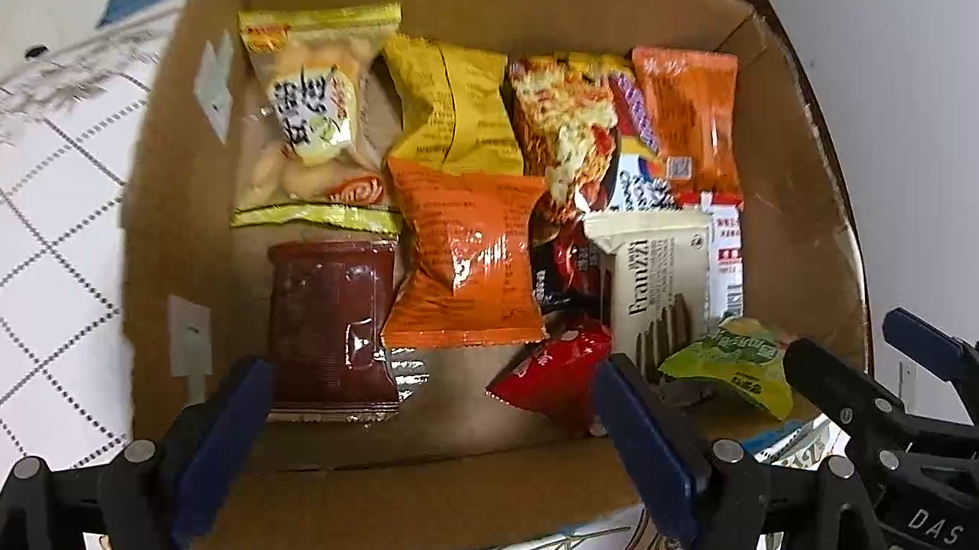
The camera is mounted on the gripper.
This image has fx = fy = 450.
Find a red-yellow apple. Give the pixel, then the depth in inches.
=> I don't see a red-yellow apple.
From the image, estimate how long the dark red packet at <330, 329> really is. No need to be exact. Tell me briefly.
=> Roughly 3 in at its longest.
Give a pixel on a small red packet, and its distance along the optical axis in inches.
=> <556, 369>, 8 in
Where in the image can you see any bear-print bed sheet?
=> I don't see any bear-print bed sheet in this image.
